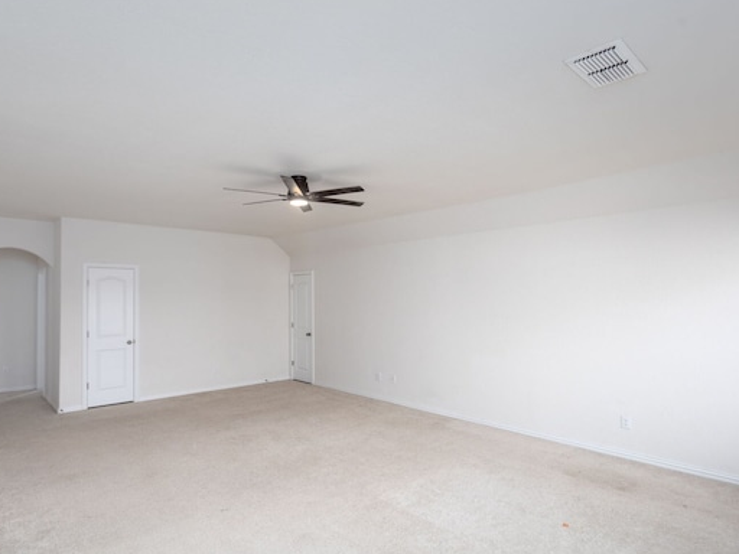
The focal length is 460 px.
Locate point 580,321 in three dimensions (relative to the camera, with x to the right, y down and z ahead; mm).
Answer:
(2196, 460, 4812)

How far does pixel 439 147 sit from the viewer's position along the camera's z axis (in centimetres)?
350

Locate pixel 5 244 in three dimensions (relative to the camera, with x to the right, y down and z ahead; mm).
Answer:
(-5015, -442, 6427)

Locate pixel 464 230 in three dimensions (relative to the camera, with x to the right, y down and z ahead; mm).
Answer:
(1185, -584, 5840)

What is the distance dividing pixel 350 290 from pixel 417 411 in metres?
2.25

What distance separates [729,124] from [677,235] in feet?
4.42

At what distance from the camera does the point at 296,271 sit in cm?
849

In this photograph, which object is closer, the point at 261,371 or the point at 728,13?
the point at 728,13

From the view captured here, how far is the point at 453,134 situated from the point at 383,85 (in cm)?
89

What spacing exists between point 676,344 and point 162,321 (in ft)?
21.9

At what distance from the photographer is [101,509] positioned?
3349mm

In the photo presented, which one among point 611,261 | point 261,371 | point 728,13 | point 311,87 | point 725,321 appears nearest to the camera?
point 728,13

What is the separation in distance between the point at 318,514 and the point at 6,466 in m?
3.11

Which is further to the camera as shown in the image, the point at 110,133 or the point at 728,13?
the point at 110,133

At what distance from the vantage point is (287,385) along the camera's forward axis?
315 inches

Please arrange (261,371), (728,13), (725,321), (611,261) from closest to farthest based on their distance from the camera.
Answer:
(728,13), (725,321), (611,261), (261,371)

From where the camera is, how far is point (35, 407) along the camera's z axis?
21.4 feet

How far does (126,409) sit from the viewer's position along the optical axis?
21.0 feet

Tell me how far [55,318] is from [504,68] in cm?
688

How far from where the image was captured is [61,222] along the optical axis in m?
6.33

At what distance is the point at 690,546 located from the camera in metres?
2.81

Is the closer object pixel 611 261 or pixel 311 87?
pixel 311 87

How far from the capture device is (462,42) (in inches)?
82.5
